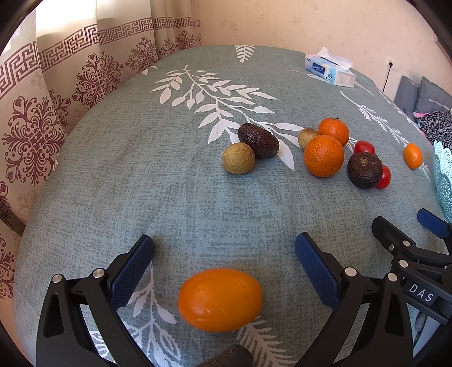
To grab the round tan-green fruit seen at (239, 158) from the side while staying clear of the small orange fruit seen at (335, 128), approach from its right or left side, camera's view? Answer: left
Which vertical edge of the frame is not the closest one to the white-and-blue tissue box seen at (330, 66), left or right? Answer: left
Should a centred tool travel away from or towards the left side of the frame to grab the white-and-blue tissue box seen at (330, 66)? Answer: away from
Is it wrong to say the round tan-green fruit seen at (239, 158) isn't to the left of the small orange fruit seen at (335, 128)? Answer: yes
